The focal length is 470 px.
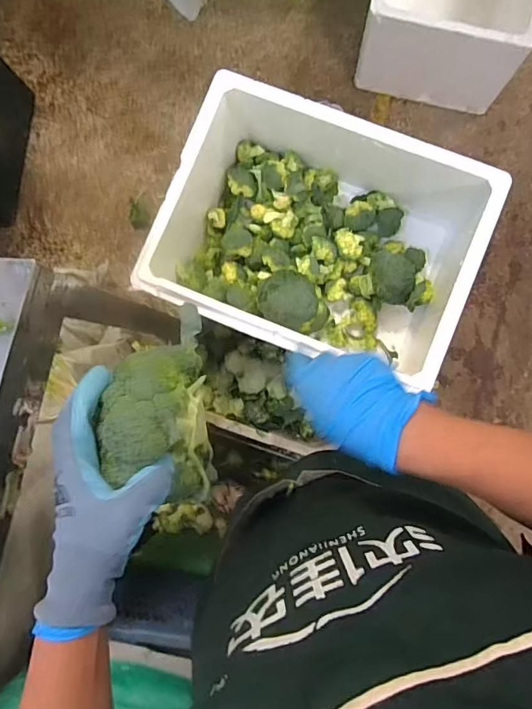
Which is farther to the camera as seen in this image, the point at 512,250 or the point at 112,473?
the point at 512,250

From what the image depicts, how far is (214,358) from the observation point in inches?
42.15

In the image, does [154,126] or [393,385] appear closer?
[393,385]

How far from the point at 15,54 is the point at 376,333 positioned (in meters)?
1.325

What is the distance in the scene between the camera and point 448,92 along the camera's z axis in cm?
122.9

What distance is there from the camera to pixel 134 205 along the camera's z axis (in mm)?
1357

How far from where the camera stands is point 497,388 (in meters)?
1.285

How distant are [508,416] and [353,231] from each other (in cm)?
70.8

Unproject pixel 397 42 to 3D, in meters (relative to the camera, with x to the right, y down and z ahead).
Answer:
(0.331, -0.776, 1.128)

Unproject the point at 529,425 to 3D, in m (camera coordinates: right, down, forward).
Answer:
(0.736, 0.195, 1.271)

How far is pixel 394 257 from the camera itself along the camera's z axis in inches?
35.94

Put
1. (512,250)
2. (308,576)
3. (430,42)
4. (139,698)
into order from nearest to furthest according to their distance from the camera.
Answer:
1. (308,576)
2. (139,698)
3. (430,42)
4. (512,250)

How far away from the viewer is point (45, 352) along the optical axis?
58.2 cm

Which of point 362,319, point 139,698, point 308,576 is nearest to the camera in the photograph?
point 308,576

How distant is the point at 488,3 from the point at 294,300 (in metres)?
1.106

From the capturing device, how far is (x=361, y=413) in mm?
360

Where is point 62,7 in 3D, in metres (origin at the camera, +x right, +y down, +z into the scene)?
(-0.586, -1.014, 1.394)

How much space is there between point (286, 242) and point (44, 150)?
2.795 ft

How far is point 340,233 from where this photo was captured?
0.958 m

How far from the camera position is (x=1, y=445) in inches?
21.17

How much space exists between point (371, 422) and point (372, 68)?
121.6 cm

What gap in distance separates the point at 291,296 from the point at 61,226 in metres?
0.835
